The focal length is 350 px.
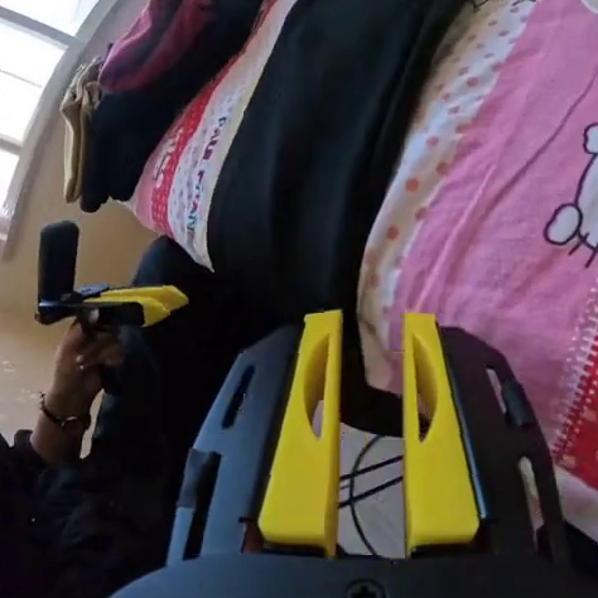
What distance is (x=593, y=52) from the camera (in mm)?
141

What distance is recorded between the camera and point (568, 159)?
0.463ft

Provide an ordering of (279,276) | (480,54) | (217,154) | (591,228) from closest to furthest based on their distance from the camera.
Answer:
1. (591,228)
2. (480,54)
3. (279,276)
4. (217,154)

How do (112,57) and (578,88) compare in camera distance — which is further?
(112,57)

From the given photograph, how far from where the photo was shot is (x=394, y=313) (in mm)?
202

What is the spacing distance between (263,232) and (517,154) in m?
0.218

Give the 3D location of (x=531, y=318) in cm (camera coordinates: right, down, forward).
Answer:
(10.7, 0.8, 13.9)

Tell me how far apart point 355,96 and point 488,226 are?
18.4 centimetres

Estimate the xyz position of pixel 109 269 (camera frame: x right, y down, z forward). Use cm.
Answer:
(-95.3, -15.7, 166.2)

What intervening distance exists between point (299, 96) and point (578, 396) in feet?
1.133

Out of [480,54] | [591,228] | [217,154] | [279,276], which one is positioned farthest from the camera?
[217,154]

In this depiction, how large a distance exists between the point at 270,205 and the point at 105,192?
0.631 m

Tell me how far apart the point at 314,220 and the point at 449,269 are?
0.403 ft

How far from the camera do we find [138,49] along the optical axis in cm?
50.8

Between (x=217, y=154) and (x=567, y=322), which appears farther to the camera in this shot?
(x=217, y=154)

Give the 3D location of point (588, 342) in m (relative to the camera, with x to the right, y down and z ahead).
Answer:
(0.124, 0.017, 0.117)

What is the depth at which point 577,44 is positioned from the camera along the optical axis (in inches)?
5.92

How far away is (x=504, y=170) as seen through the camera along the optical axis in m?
0.170

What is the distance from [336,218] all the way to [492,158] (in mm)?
113

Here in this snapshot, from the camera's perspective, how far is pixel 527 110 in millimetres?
169

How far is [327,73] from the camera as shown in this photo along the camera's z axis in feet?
1.010

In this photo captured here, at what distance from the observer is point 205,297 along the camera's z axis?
1.612 feet

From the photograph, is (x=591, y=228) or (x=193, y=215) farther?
(x=193, y=215)
